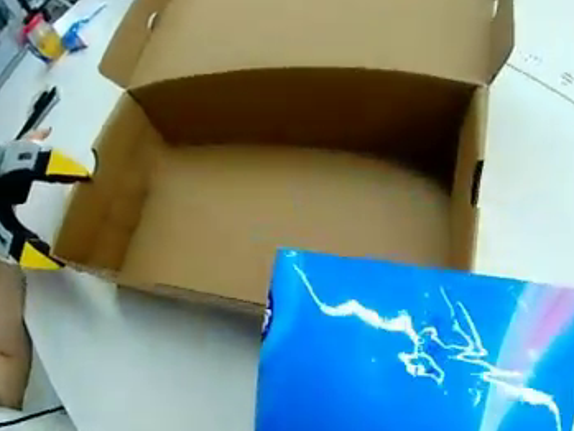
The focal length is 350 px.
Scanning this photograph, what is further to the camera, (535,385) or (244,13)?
(244,13)

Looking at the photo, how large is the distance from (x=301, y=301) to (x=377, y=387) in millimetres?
26

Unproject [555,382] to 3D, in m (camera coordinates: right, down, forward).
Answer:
(0.058, 0.036, 0.053)

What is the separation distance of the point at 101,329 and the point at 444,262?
0.31 metres

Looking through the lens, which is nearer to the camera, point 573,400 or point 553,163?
point 573,400

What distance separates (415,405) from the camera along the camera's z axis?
61 millimetres

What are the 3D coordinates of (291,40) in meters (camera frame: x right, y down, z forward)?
(-0.005, -0.123, 0.223)

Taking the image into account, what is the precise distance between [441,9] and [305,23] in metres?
0.10

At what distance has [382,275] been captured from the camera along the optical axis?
7.6 cm

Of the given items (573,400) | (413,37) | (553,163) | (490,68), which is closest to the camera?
(573,400)

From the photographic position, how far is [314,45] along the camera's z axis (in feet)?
0.71

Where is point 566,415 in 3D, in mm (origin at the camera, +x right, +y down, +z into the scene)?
(61, 44, 49)

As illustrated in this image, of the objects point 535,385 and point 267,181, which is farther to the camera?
point 267,181

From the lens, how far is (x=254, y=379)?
23.0cm

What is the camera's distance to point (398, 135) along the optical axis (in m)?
0.25

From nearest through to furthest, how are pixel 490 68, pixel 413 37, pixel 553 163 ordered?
pixel 490 68
pixel 413 37
pixel 553 163

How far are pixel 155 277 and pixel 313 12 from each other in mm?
243

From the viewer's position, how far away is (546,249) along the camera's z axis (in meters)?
0.20

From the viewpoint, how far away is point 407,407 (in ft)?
0.20

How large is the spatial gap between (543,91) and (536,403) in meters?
0.34

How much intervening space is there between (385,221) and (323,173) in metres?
0.07

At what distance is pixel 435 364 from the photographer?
0.06 metres

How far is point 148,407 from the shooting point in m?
0.25
